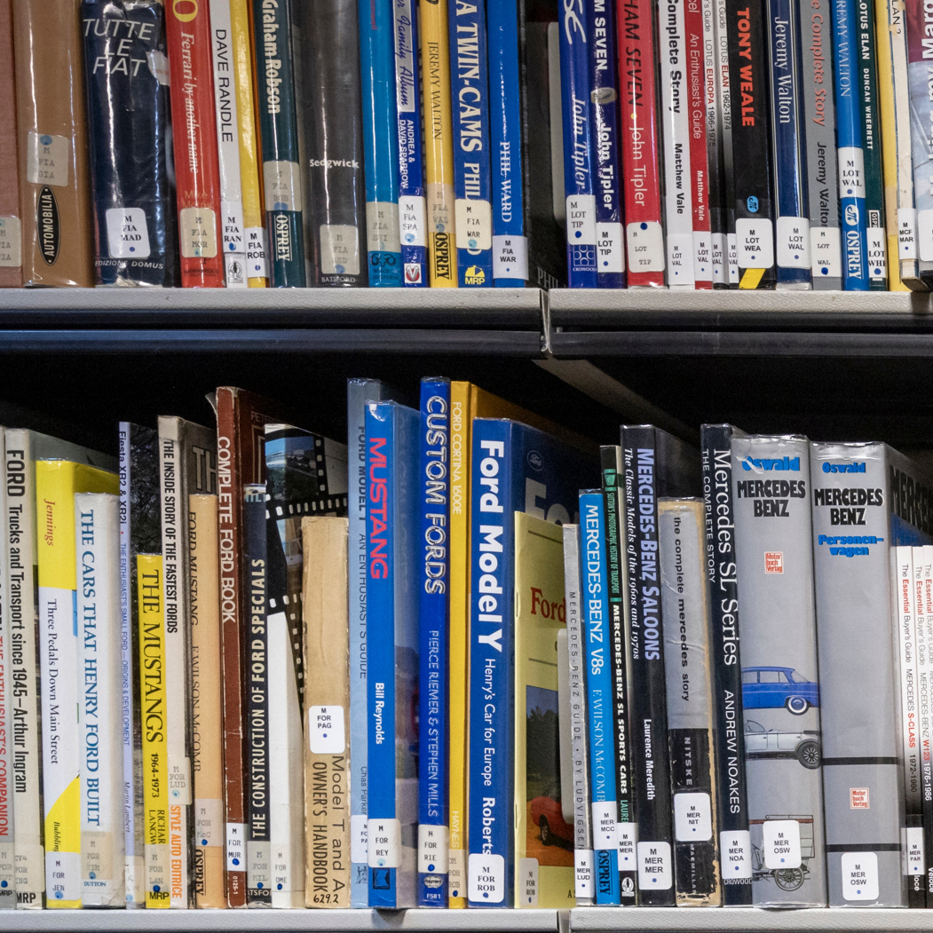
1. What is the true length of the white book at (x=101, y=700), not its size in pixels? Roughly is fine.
Looks like 24 cm.
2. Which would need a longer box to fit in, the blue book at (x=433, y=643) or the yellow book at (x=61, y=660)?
The blue book is physically larger.
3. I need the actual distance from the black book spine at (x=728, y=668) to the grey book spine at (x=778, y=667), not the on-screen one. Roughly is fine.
They're about 3 cm apart.
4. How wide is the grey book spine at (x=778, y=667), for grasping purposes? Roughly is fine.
Around 4 cm, I'd say.
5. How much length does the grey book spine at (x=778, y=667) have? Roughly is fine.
I'd say 26 cm.
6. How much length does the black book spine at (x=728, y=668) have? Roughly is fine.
Roughly 26 cm.
